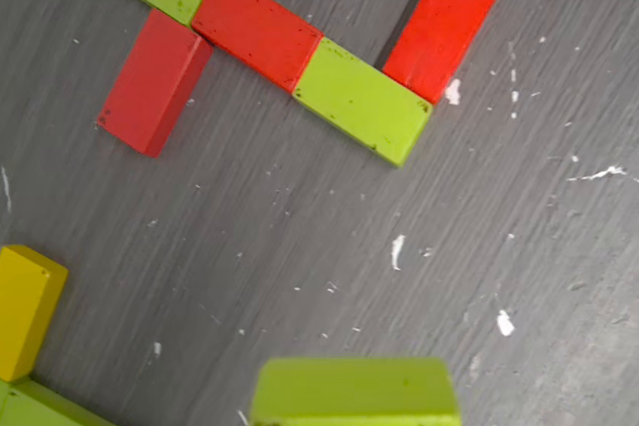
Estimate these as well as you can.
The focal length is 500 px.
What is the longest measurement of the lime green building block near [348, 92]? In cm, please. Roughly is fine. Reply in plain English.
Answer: It measures roughly 6 cm.
